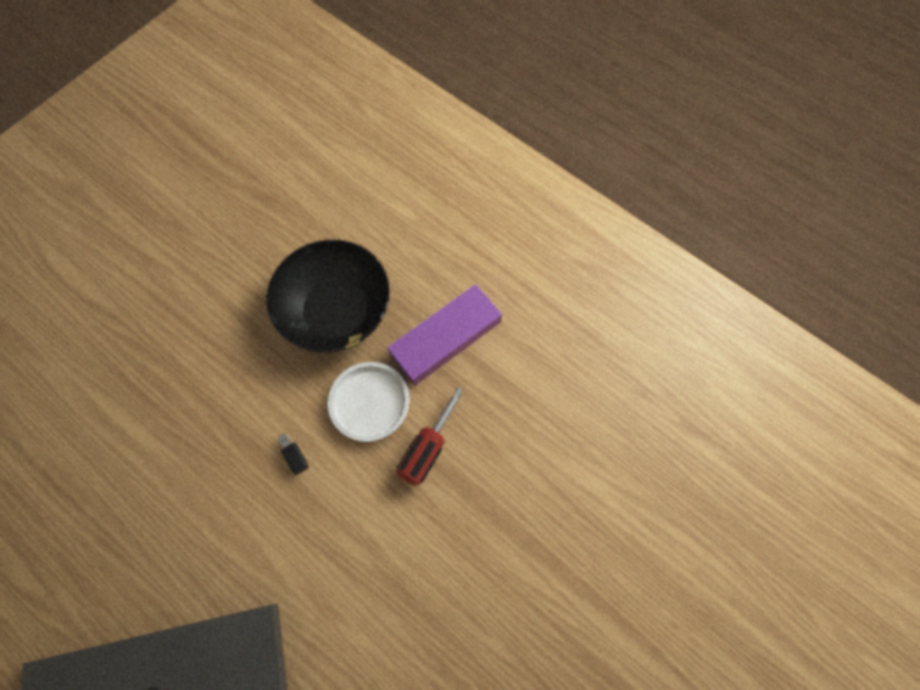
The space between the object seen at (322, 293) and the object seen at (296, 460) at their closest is 77 mm.
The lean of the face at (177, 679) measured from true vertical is 90 deg.
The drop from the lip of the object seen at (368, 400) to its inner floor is 8 mm.
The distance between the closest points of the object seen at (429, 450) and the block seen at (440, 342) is 29 mm.
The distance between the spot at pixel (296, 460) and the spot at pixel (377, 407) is 85 mm.
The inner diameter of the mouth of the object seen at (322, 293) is 112 mm.
